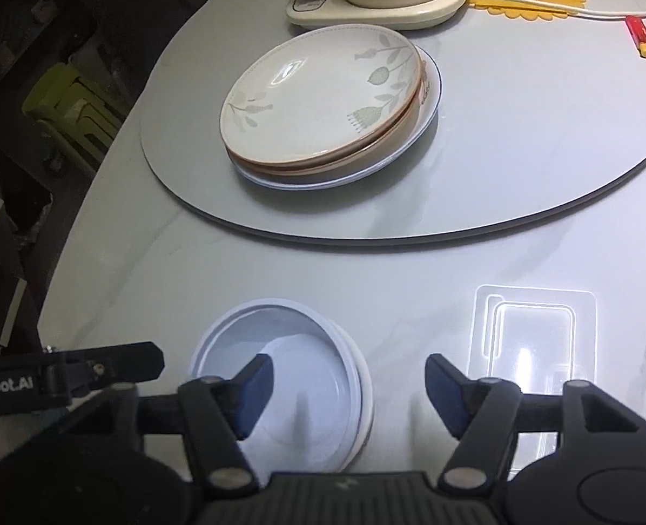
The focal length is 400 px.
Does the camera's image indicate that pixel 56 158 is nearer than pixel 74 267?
No

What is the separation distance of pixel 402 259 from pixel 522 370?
125 millimetres

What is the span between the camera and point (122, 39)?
4.790 ft

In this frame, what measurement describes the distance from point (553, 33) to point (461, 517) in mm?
478

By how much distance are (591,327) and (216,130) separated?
0.416 m

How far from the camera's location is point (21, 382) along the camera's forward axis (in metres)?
0.108

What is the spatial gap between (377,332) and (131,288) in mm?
271

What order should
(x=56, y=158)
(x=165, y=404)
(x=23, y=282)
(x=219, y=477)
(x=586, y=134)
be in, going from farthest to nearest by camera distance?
1. (x=56, y=158)
2. (x=23, y=282)
3. (x=586, y=134)
4. (x=165, y=404)
5. (x=219, y=477)

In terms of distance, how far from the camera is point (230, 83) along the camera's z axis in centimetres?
46.7

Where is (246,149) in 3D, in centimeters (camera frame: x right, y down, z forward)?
(-6.6, -9.6, 33.0)

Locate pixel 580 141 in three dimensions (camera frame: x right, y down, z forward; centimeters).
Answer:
(21.5, -10.3, 27.6)

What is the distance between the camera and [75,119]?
137.9 cm

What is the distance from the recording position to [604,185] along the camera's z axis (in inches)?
10.05

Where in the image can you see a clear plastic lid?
(531, 355)

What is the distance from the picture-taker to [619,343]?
8.83 inches

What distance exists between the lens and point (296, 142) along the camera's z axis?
1.096ft

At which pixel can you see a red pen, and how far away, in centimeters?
[641, 39], 29.1 centimeters

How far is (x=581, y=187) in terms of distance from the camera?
0.261 meters

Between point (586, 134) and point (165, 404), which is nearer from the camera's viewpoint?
point (165, 404)
